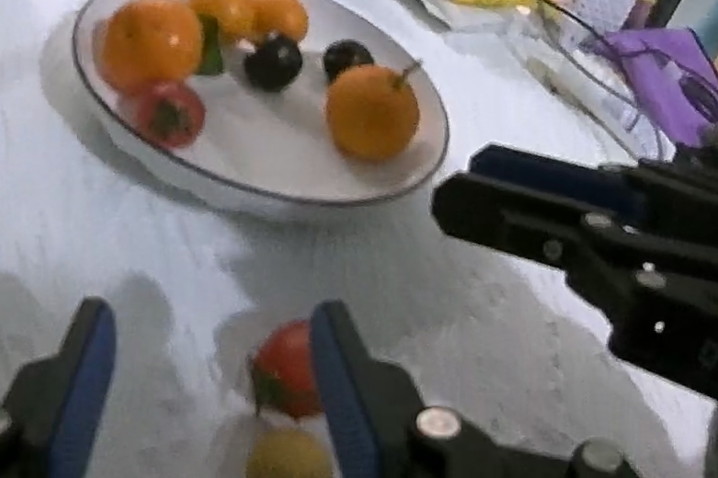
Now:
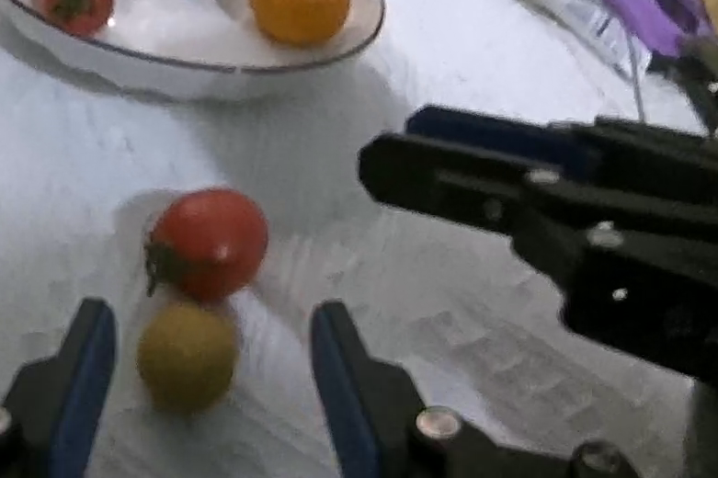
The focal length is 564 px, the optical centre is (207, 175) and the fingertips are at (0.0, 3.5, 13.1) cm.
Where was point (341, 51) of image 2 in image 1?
[411, 170]
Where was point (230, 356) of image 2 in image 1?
[327, 472]
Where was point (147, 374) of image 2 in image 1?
out of view
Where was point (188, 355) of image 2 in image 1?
[289, 469]
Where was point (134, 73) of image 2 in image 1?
[229, 196]
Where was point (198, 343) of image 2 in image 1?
[298, 458]
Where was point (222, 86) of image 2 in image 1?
[307, 209]
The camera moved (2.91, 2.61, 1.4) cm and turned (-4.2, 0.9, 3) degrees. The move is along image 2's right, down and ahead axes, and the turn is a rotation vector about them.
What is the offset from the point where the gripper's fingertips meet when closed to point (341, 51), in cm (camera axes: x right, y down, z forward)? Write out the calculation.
Match in image 1: (411, 170)
Lens distortion: small
Without the rotation = (411, 170) rotated by (4.2, -0.9, -3) degrees = (400, 118)
Shift in y = 118 − 51 = 67 px
Pixels from centre = 118 − 175 = -57 px
Depth = (focal length × move down − pixels from centre × move ahead) ÷ shift = (564 × 2.61 − (-57) × 1.4) ÷ 67 = (1472.04 − (-79.8)) ÷ 67 = 1551.84 ÷ 67 = 23.2 cm
Right of the camera ≈ 5.7 cm
Down from the camera ≈ -5.3 cm
From the fingertips = (right, down, depth) − fingertips = (5.7, -5.3, 23.2) − (0.0, 3.5, 13.1) = (5.7, -8.8, 10.1) cm
Between the fingers? no
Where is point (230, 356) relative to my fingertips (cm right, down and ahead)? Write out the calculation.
Match in image 1: (327, 472)
Lens distortion: too large to triangulate
Depth ≈ 12.8 cm
Right of the camera ≈ 0.5 cm
Down from the camera ≈ 4.3 cm
From the fingertips = (right, down, depth) − fingertips = (0.5, 4.3, 12.8) − (0.0, 3.5, 13.1) = (0.5, 0.8, -0.3) cm
Between the fingers? yes
